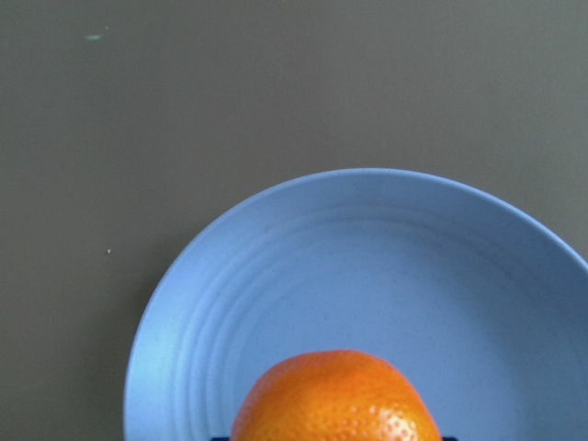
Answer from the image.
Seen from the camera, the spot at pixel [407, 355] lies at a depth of 208 mm.
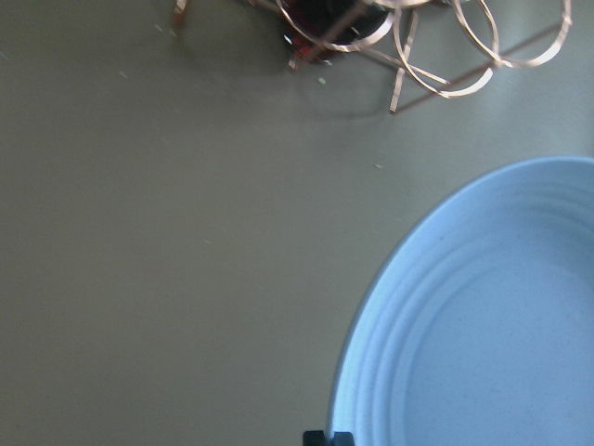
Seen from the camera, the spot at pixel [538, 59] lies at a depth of 403 mm.
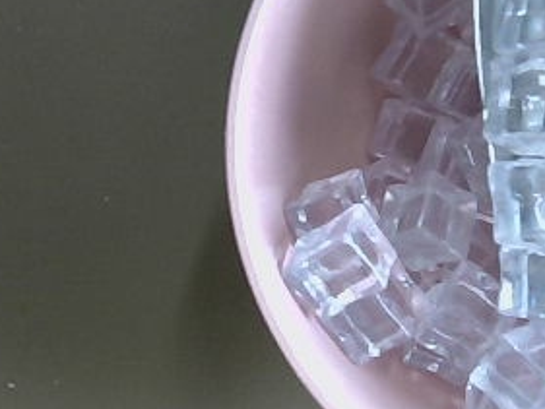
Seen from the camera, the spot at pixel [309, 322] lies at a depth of 251 mm.
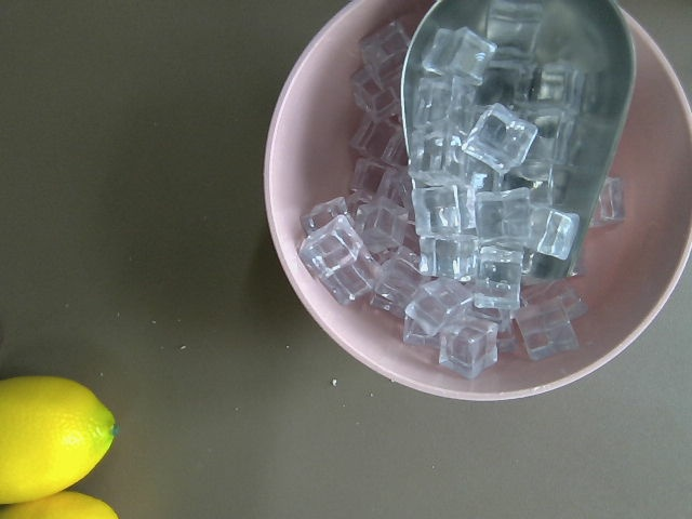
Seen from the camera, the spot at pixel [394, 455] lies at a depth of 329 mm.
